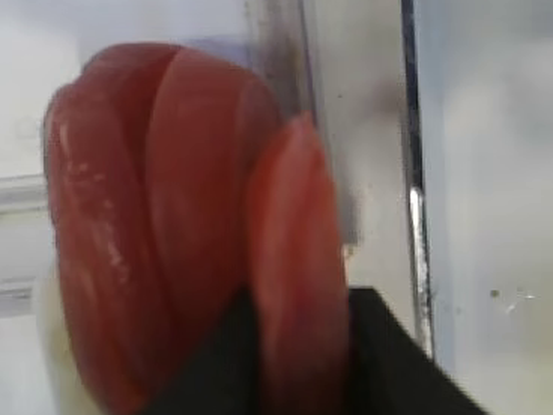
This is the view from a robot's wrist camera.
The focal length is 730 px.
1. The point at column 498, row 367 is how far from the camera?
203 millimeters from the camera.
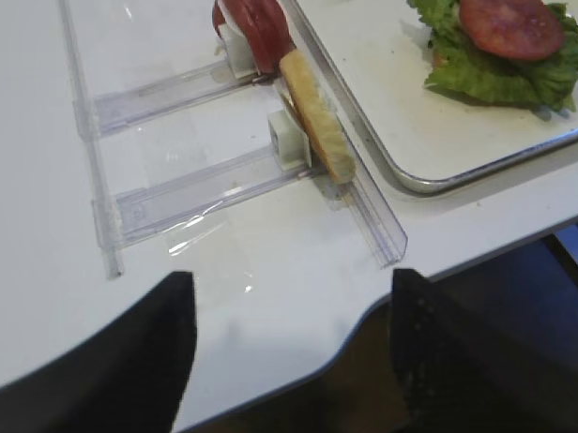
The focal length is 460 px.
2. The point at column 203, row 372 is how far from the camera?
272 millimeters from the camera.
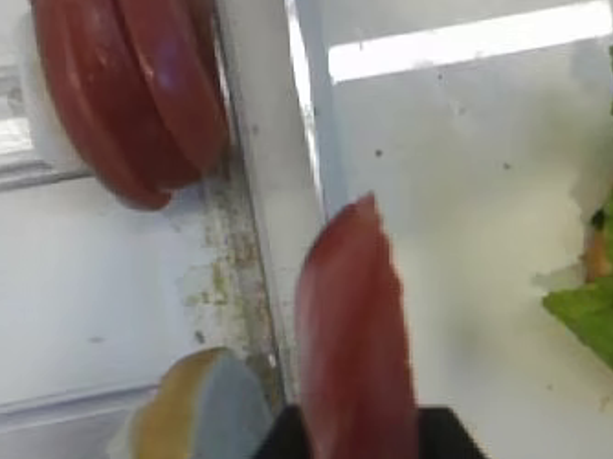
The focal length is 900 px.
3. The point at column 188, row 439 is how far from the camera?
200 millimeters from the camera.
